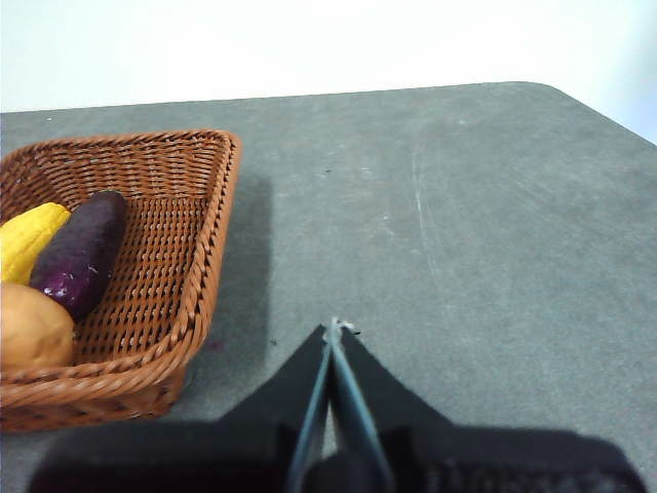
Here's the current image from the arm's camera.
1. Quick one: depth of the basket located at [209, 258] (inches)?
About 10.5 inches from the camera.
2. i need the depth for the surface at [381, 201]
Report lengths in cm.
Maybe 43.7 centimetres.
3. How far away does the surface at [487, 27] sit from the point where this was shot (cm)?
It's about 68.4 centimetres away.
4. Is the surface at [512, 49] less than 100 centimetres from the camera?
Yes.
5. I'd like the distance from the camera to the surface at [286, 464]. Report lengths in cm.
I'd say 6.5 centimetres.
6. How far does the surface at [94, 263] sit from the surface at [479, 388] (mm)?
Close to 248 millimetres.
